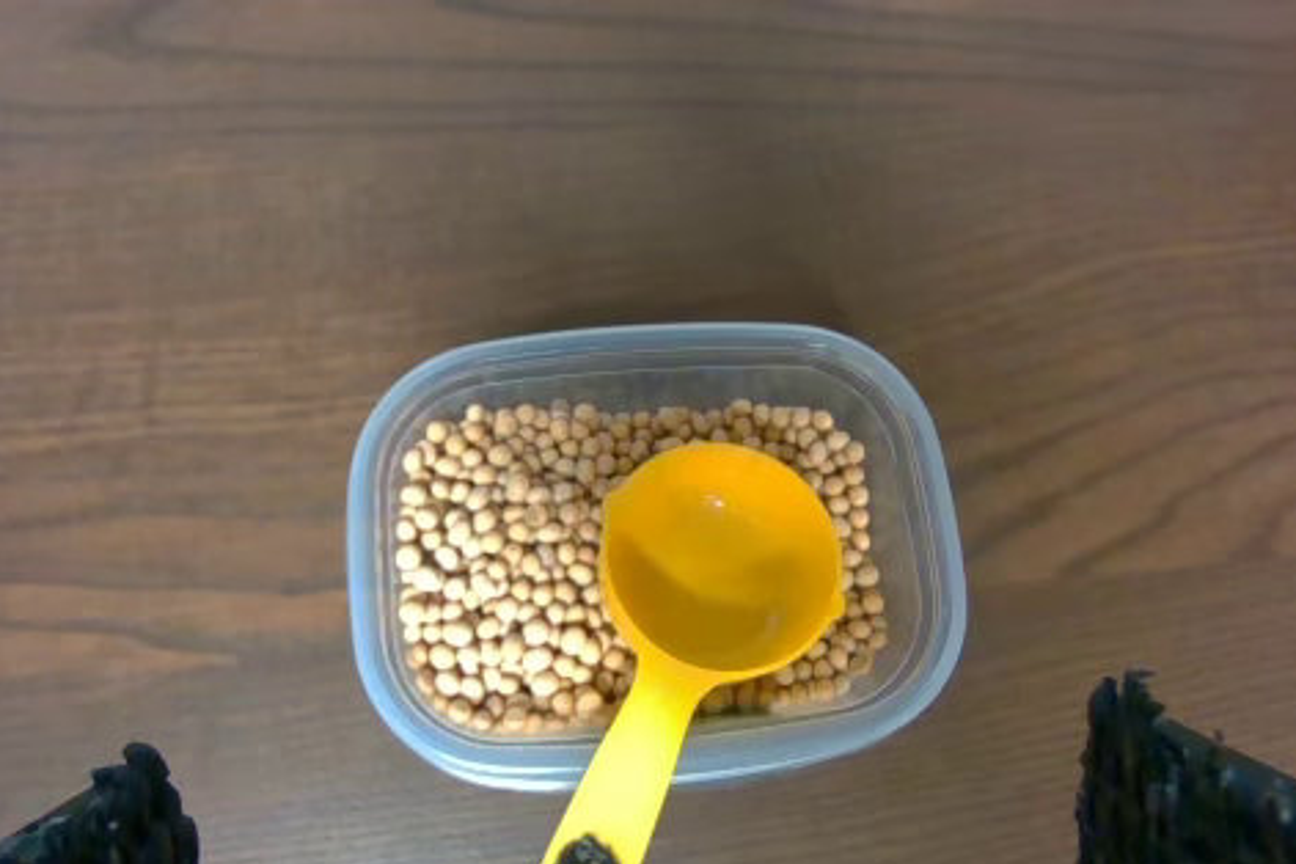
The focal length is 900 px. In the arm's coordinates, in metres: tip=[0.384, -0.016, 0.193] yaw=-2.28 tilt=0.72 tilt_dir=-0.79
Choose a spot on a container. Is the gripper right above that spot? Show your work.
Container: pixel (700, 367)
Going straight down, the gripper lands at: (566, 783)
Error right in the image ≈ 0.036 m
Error up in the image ≈ 0.114 m
Image right, in the arm's axes = (cos(yaw), sin(yaw)) = (cos(-2.28), sin(-2.28)) = (-0.651, -0.759)
Image up, in the arm's axes = (-sin(yaw), cos(yaw)) = (0.759, -0.651)
Move = error right × image right + error up × image up = 0.036 × (-0.651, -0.759) + 0.114 × (0.759, -0.651) = (0.063, -0.102) m
Goal = tip + move = (0.384, -0.016) + (0.063, -0.102) = (0.447, -0.118) m
Length of the move = √(0.063² + (-0.102)²) = 0.120 m
Lined up (within 0.02 m)? 0.120 ≥ 0.02, so no
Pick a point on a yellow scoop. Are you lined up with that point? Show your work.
Yellow scoop: pixel (716, 548)
Going straight down, the gripper lands at: (566, 783)
Error right in the image ≈ 0.041 m
Error up in the image ≈ 0.063 m
Image right, in the arm's axes = (cos(yaw), sin(yaw)) = (cos(-2.28), sin(-2.28)) = (-0.651, -0.759)
Image up, in the arm's axes = (-sin(yaw), cos(yaw)) = (0.759, -0.651)
Move = error right × image right + error up × image up = 0.041 × (-0.651, -0.759) + 0.063 × (0.759, -0.651) = (0.021, -0.072) m
Goal = tip + move = (0.384, -0.016) + (0.021, -0.072) = (0.405, -0.088) m
Length of the move = √(0.021² + (-0.072)²) = 0.075 m
Lined up (within 0.02 m)? 0.075 ≥ 0.02, so no
